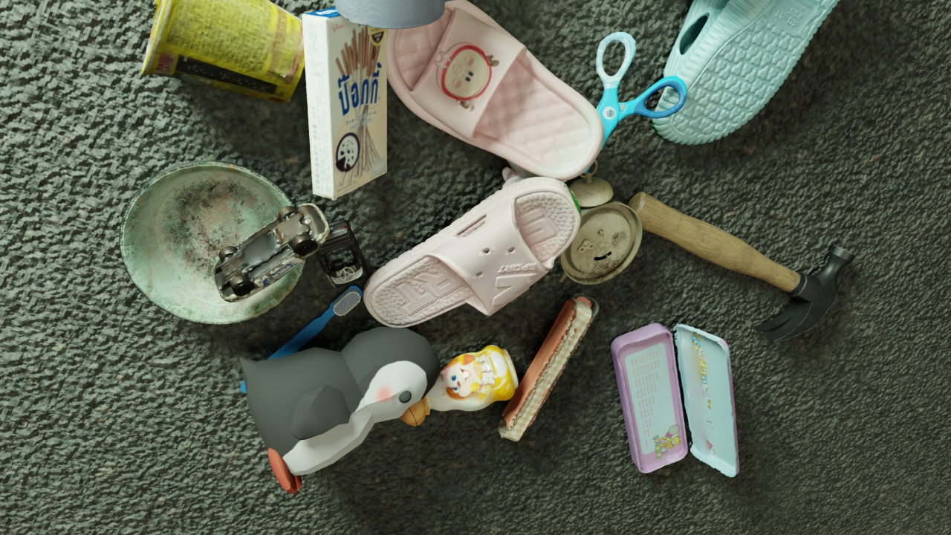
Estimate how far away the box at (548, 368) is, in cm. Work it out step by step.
Edge pixels: (587, 297), (506, 438)
True span across the line of sight ≈ 18.4 cm
Span in pixels = √((587 − 506)² + (438 − 297)²) = 163 px
Focal length ≈ 680 px
Depth = focal length × true span ÷ span in pixels = 680 × 18.4 ÷ 163 = 76.8 cm
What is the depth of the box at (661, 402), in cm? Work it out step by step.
Edge pixels: (653, 323), (653, 471)
True span across the line of sight ≈ 18.1 cm
Span in pixels = 471 − 323 = 148 px
Depth = focal length × true span ÷ span in pixels = 680 × 18.1 ÷ 148 = 83.2 cm
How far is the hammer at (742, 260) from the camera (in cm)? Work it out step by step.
Edge pixels: (628, 203), (849, 263)
True span across the line of sight ≈ 26.2 cm
Span in pixels = √((849 − 628)² + (263 − 203)²) = 229 px
Depth = focal length × true span ÷ span in pixels = 680 × 26.2 ÷ 229 = 77.8 cm
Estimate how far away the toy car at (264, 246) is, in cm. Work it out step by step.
Edge pixels: (216, 287), (323, 214)
True span across the line of sight ≈ 11.3 cm
Span in pixels = √((323 − 216)² + (287 − 214)²) = 130 px
Depth = focal length × true span ÷ span in pixels = 680 × 11.3 ÷ 130 = 59.1 cm
